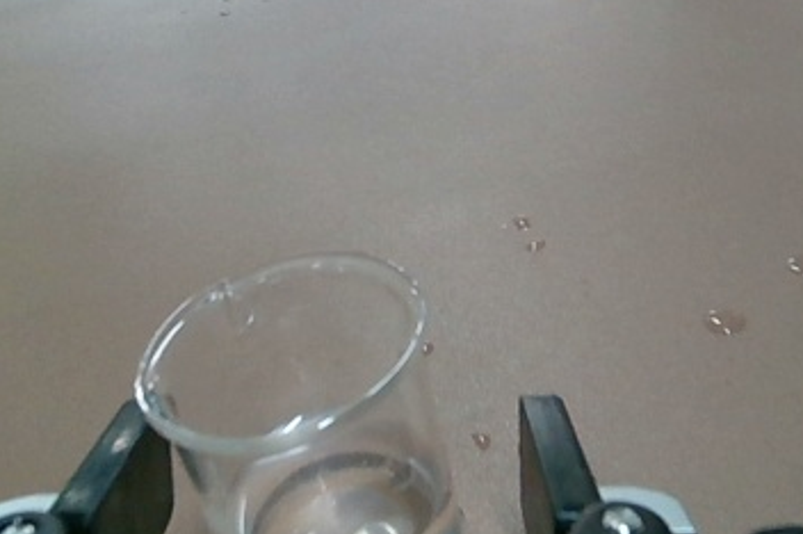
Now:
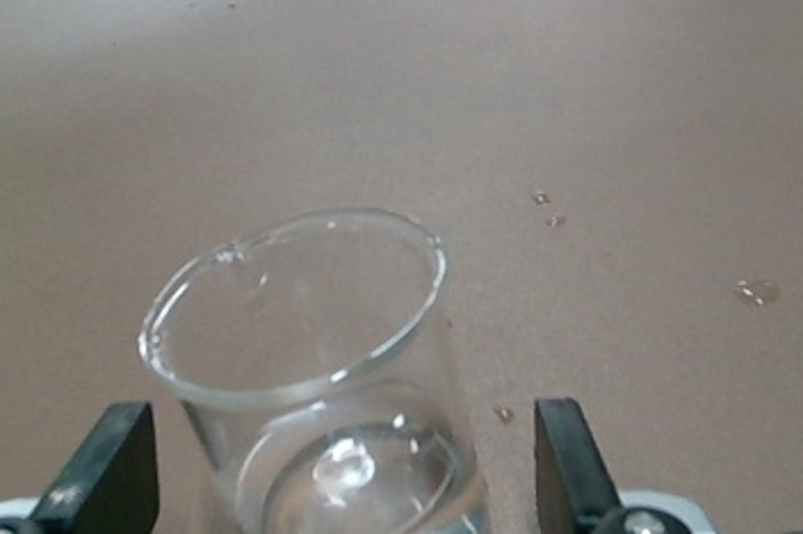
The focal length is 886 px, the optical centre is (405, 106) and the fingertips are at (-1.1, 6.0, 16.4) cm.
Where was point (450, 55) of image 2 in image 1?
[438, 72]
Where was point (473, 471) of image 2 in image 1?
[450, 498]
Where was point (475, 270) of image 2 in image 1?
[457, 294]
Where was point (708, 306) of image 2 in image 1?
[678, 336]
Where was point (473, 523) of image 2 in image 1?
out of view
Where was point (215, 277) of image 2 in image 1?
[207, 316]
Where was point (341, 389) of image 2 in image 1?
[324, 432]
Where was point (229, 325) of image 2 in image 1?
[220, 364]
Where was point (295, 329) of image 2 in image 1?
[282, 368]
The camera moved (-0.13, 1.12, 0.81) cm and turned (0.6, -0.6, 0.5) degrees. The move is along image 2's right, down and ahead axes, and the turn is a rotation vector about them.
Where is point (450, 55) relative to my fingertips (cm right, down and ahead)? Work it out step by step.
In image 1: (438, 72)
Lens distortion: small
Without the rotation = (438, 72) rotated by (-0.6, 0.6, -0.5) degrees = (447, 81)
Shift in y = 81 - 55 = 26 px
Pixels from centre = 81 - 106 = -25 px
Depth = (focal length * move down - pixels from centre * move ahead) / shift = (886 * 1.12 - (-25) * 0.81) / 26 = (992.32 - (-20.25)) / 26 = 1012.57 / 26 = 38.9 cm
Right of the camera = (x - centre x) * depth / focal length = (450 - 405) * 38.9 / 886 = 2.0 cm
Down from the camera = (y - centre y) * depth / focal length = (55 - 106) * 38.9 / 886 = -2.2 cm
Offset = (right, down, depth) - fingertips = (2.0, -2.2, 38.9) - (-1.1, 6.0, 16.4) = (3.1, -8.2, 22.5) cm
Would closing now pinch that exact spot? no
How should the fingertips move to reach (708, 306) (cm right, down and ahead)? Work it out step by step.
In image 1: (678, 336)
Lens distortion: small
Without the rotation = (678, 336) rotated by (-0.6, 0.6, -0.5) degrees = (691, 344)
Shift in y = 344 - 306 = 38 px
Pixels from centre = 344 - 106 = 238 px
Depth = (focal length * move down - pixels from centre * move ahead) / shift = (886 * 1.12 - 238 * 0.81) / 38 = (992.32 - 192.78) / 38 = 799.54 / 38 = 21.0 cm
Right of the camera = (x - centre x) * depth / focal length = (708 - 405) * 21.0 / 886 = 7.2 cm
Down from the camera = (y - centre y) * depth / focal length = (306 - 106) * 21.0 / 886 = 4.7 cm
Offset = (right, down, depth) - fingertips = (7.2, 4.7, 21.0) - (-1.1, 6.0, 16.4) = (8.3, -1.3, 4.6) cm
Would closing now pinch that exact spot? no
